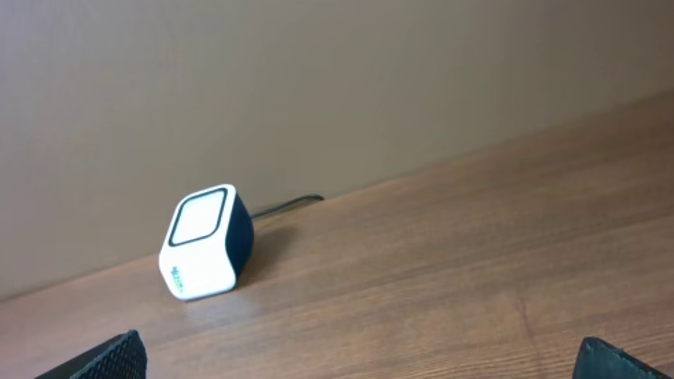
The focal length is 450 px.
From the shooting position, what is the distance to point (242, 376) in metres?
0.382

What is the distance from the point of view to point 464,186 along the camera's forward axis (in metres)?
0.525

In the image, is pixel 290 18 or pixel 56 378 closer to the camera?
pixel 56 378

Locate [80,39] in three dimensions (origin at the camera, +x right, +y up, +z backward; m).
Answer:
(-0.319, 0.187, -0.569)

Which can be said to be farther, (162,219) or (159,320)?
(162,219)

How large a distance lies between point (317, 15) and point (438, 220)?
28.3 centimetres

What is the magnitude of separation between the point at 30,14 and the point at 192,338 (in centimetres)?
44.1

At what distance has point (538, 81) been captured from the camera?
55.5 centimetres

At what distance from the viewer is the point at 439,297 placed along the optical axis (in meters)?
0.373

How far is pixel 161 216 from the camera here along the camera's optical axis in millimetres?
679

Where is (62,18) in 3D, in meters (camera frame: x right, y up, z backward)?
(-0.335, 0.209, -0.560)

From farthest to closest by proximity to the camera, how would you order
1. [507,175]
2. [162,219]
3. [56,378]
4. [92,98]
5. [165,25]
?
[162,219] > [92,98] > [165,25] > [507,175] > [56,378]

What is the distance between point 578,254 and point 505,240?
2.63 inches

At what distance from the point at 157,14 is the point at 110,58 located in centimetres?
8.8

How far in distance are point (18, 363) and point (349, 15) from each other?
584 mm

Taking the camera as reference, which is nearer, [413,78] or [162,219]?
[413,78]

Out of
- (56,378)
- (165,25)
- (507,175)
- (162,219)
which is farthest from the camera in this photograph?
(162,219)

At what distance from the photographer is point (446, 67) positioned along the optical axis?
0.555m

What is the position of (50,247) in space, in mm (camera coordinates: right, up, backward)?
(-449, -92, -717)

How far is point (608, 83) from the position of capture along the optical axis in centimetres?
55.0

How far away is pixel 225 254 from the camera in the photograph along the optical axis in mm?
493

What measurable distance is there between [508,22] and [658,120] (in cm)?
20.6

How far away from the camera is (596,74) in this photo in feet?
1.793
